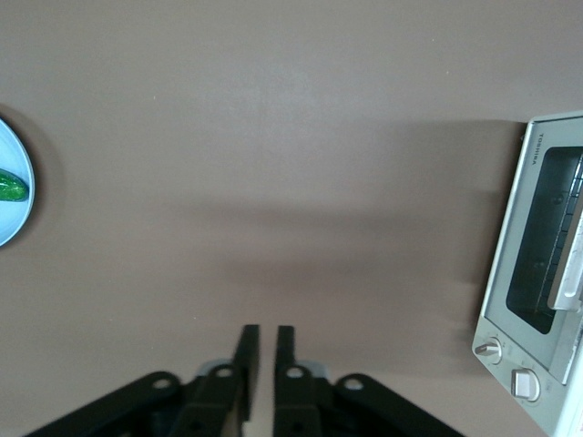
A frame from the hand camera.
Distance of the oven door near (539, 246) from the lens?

Approximately 0.477 meters.

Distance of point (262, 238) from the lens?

Approximately 0.538 meters.

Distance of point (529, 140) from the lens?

Approximately 0.483 meters.

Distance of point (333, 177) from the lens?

Approximately 0.522 meters.

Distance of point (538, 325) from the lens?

Approximately 0.438 meters.

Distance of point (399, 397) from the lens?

Approximately 0.094 meters.

